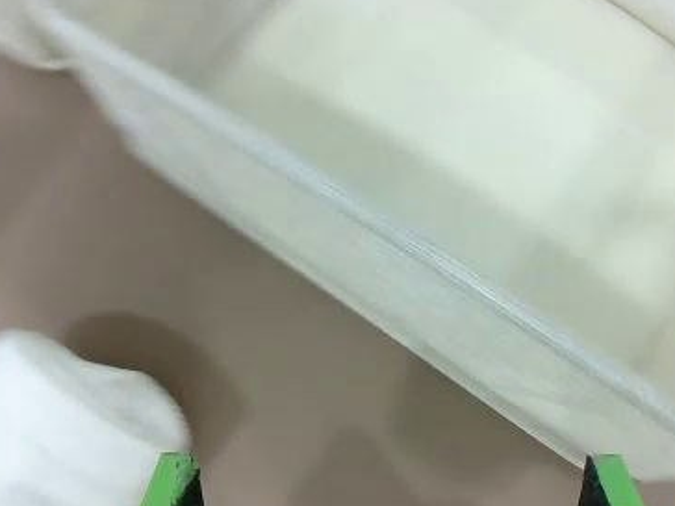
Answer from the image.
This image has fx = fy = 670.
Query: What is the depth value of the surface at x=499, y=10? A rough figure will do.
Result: Approximately 31 cm.
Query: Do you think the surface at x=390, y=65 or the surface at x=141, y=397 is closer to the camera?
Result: The surface at x=141, y=397.
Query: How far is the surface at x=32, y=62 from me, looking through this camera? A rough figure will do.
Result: Approximately 31 cm.
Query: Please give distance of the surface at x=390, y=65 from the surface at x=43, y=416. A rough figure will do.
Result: Approximately 21 cm.
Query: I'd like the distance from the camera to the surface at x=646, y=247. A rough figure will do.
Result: Approximately 28 cm.
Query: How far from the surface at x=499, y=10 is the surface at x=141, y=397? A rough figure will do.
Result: Approximately 24 cm.
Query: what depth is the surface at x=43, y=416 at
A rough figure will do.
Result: Approximately 21 cm.
